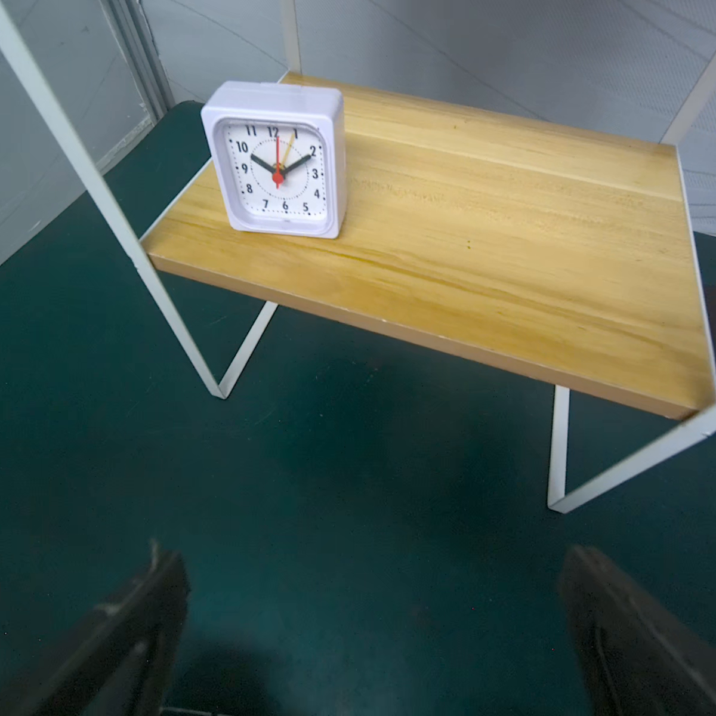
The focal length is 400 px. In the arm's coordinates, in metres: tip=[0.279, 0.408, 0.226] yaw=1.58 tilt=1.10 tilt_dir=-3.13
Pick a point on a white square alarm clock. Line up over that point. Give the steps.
White square alarm clock: at (275, 161)
Going straight down, the gripper lands at: (372, 634)
Offset right in the image ~ -0.046 m
Offset up in the image ~ 0.164 m
Image right, in the arm's axes = (cos(yaw), sin(yaw)) = (cos(1.58), sin(1.58)) = (-0.009, 1.000)
Image up, in the arm's axes = (-sin(yaw), cos(yaw)) = (-1.000, -0.009)
Move = offset right * image right + offset up * image up = -0.046 * (-0.009, 1.000) + 0.164 * (-1.000, -0.009) = (-0.164, -0.047) m
Target = tip + move = (0.279, 0.408) + (-0.164, -0.047) = (0.115, 0.361) m
Distance to move = sqrt((-0.164)**2 + (-0.047)**2) = 0.171 m
Already lined up (within 0.02 m)? 0.171 >= 0.02, so no
